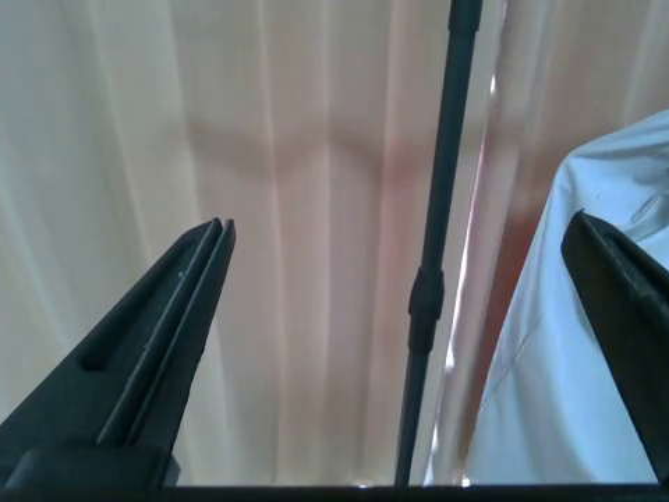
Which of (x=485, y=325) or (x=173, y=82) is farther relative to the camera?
(x=485, y=325)

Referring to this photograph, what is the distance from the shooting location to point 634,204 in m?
0.48

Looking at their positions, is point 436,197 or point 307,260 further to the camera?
point 307,260

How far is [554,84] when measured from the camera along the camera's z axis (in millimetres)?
592

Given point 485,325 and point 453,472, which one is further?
point 453,472

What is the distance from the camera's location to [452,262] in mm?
725

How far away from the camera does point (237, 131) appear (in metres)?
0.60

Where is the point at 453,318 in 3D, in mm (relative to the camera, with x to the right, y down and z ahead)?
(208, 117, 774)

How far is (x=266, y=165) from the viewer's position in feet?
2.11

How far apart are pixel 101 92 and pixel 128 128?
5.1 cm

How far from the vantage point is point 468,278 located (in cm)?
73.2

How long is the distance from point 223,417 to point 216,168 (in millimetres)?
488

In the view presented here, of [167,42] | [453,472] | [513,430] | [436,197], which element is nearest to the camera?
[436,197]

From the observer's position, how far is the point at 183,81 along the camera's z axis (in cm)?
54.9

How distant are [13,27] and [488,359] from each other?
82.2cm

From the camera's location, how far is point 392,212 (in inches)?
28.29

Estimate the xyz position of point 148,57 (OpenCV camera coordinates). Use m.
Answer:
(-0.217, -0.227, 0.545)

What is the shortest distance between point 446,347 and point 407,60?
0.49 meters

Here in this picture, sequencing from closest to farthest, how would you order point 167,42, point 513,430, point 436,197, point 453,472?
1. point 436,197
2. point 167,42
3. point 513,430
4. point 453,472

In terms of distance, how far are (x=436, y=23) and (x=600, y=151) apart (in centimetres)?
25.6

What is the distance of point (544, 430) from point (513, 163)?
0.38 meters

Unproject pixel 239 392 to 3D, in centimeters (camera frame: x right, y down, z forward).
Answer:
(-17.0, 25.6, 83.3)

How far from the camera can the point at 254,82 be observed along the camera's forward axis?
0.58 metres
